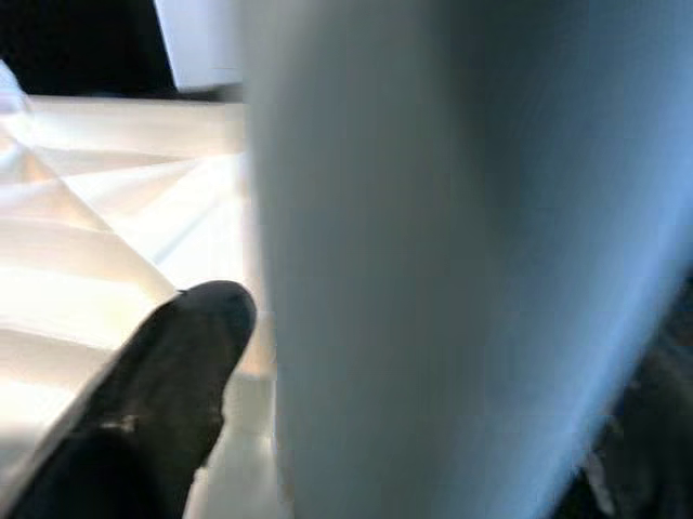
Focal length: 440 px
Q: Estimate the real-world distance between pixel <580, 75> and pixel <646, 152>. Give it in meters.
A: approximately 0.022 m
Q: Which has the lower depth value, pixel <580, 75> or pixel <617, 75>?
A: pixel <617, 75>
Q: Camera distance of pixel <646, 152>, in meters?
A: approximately 0.085 m
